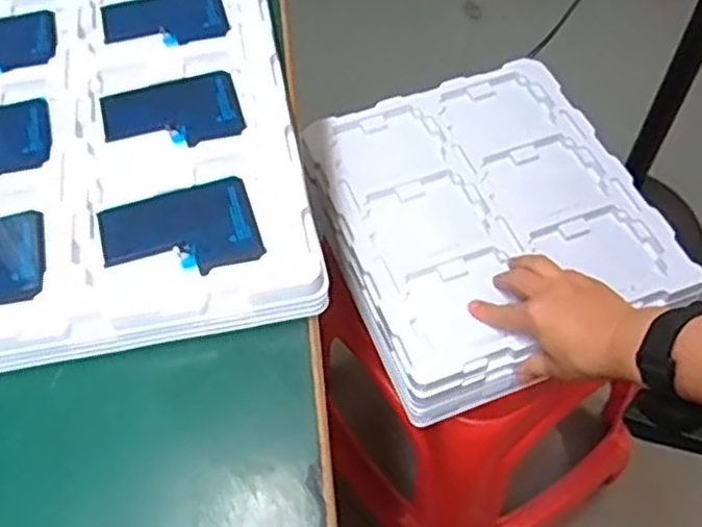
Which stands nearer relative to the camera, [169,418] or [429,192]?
[169,418]

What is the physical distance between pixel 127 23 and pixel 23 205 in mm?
174

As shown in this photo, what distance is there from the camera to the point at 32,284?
408 millimetres

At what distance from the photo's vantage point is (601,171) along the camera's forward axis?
0.73 m

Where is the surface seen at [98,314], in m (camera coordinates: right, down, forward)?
(-0.135, 0.027, 0.395)

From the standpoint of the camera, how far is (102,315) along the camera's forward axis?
39.5 centimetres

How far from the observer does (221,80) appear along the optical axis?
1.651 ft

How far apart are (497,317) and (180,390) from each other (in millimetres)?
310

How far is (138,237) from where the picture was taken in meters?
0.43

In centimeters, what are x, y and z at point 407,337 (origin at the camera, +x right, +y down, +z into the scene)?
(4.8, 6.3, 62.8)

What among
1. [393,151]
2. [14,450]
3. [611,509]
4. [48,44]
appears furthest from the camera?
[611,509]

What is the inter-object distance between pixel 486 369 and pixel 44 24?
43.9 cm

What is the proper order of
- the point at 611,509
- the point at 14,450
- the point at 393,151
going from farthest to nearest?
the point at 611,509, the point at 393,151, the point at 14,450

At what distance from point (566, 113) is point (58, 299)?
0.56m

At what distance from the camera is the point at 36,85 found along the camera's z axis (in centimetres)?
49.8

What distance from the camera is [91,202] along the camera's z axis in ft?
1.45

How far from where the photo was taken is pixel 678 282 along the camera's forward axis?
2.120 ft

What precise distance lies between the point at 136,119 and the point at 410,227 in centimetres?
29.7

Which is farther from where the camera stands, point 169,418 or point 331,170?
point 331,170

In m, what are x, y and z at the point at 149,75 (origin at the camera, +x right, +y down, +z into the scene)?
(-0.138, -0.129, 0.508)

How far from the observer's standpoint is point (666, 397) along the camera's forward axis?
0.50m

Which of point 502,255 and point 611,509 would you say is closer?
point 502,255
